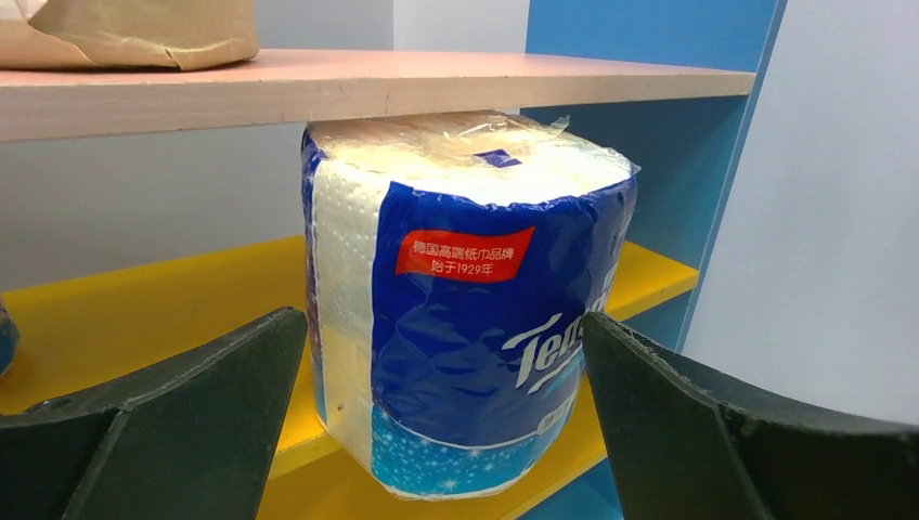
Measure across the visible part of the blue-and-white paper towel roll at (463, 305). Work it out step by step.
True size ≈ 9.6 cm
Edge pixels: (309, 313), (607, 298)
Size in the image = √((607 − 309)² + (313 − 298)²) = 298 px
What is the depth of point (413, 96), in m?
0.15
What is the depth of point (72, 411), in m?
0.07
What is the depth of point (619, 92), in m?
0.21
